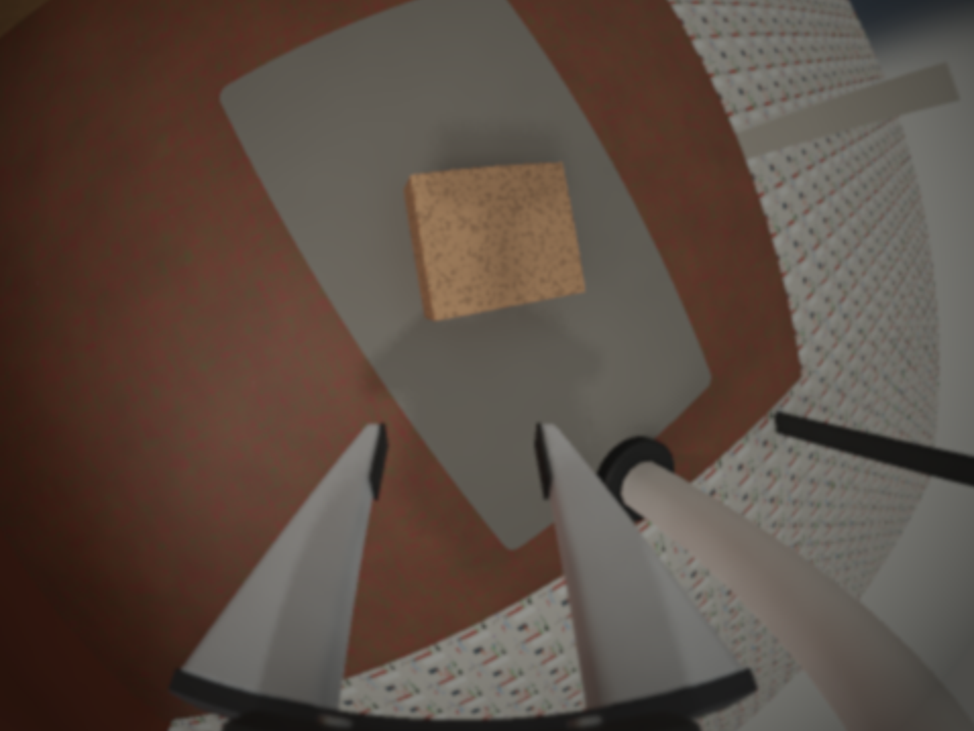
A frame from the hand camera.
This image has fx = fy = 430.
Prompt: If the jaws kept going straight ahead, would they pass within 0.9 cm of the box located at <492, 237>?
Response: Nope

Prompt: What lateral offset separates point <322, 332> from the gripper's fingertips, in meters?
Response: 0.108 m left

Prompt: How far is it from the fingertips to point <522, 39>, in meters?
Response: 0.375 m

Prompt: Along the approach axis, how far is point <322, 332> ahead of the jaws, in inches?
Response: 7.1 in

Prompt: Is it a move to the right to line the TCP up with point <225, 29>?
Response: Nope

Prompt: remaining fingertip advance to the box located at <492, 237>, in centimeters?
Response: 19.7 cm

